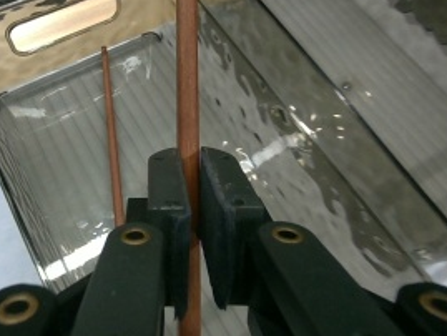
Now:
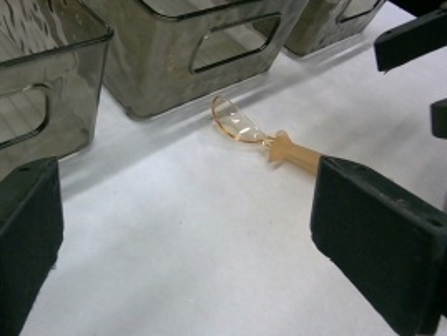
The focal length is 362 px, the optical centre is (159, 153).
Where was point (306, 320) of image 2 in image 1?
out of view
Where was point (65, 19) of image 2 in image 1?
[356, 225]
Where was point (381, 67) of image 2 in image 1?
out of view
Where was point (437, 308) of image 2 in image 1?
on the gripper
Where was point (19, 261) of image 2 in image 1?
on the gripper
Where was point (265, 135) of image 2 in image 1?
out of view
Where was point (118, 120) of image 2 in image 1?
hidden
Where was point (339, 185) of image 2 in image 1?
on the gripper
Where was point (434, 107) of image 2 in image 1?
moved
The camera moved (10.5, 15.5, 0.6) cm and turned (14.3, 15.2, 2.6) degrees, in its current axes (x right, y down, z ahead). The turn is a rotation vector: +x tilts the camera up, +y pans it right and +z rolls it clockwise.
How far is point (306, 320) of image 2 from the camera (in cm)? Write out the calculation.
Same point in image 1: out of view, so can't triangulate
Estimated depth ≈ 17.8 cm
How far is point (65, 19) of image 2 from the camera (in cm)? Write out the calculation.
Same point in image 1: (356, 225)
Lens distortion: small
With the camera's turn undone = (356, 225) rotated by (-14.3, -15.2, -2.6) degrees = (259, 306)
Shift in y = 306 - 19 = 287 px
Pixels from centre = 306 - 153 = 153 px
Depth = (focal length * move down - pixels from centre * move ahead) / shift = (362 * 15.5 - 153 * 0.6) / 287 = (5611 - 91.8) / 287 = 5519.2 / 287 = 19.2 cm
